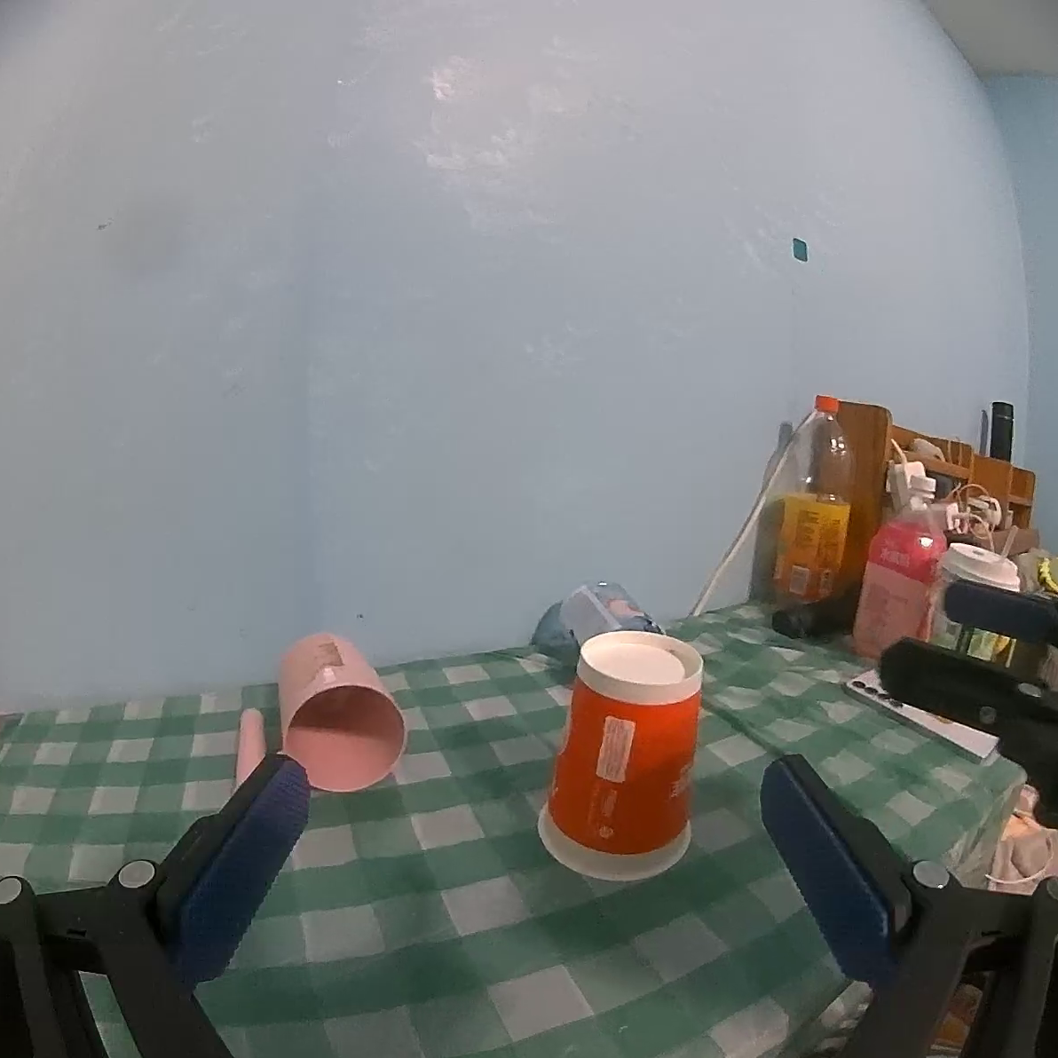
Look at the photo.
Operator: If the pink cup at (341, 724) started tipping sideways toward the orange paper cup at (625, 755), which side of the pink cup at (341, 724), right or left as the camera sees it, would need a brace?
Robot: right
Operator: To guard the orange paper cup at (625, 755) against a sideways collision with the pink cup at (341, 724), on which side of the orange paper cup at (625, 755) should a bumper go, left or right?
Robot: left
